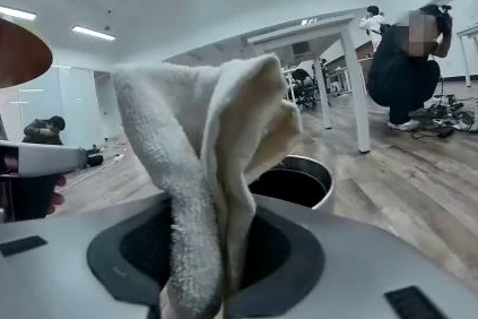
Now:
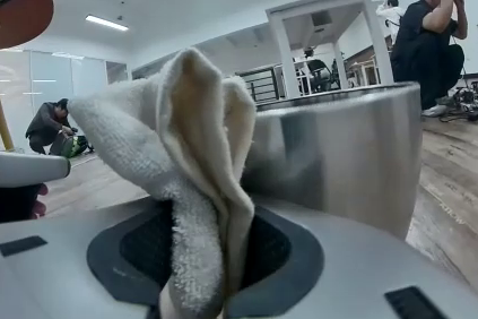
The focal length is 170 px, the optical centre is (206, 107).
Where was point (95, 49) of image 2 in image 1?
[82, 58]
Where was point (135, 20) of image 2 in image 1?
[121, 30]
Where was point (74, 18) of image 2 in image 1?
[60, 28]
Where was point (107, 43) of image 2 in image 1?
[94, 53]
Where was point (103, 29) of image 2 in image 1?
[90, 39]
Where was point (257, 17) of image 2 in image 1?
[242, 26]
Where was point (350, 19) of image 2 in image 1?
[329, 45]
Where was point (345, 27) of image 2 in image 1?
[323, 51]
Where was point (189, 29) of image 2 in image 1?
[175, 39]
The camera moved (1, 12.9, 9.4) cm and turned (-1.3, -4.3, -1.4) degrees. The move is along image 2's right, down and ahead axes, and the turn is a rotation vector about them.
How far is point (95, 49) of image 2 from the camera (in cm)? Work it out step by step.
Match in image 1: (82, 58)
Lens distortion: too large to triangulate
Estimated depth ~ 445.3 cm
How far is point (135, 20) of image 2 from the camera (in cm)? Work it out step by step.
Match in image 1: (121, 30)
Lens distortion: too large to triangulate
Estimated depth ~ 507.9 cm
